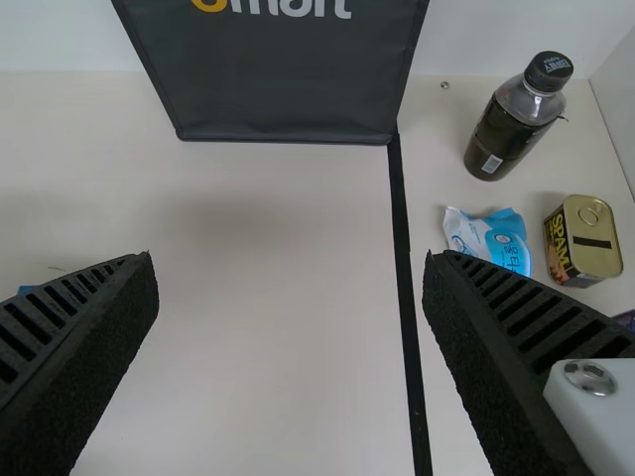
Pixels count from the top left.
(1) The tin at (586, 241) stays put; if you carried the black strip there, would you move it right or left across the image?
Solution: Right
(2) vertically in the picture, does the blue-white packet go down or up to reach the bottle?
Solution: Up
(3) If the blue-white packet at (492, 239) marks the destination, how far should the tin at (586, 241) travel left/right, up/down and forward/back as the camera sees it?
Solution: Left by 0.12 m, up by 0.00 m and back by 0.01 m
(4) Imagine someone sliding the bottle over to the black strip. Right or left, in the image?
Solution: Left
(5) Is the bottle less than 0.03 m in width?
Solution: No
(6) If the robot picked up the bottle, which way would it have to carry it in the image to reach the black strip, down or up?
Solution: Down
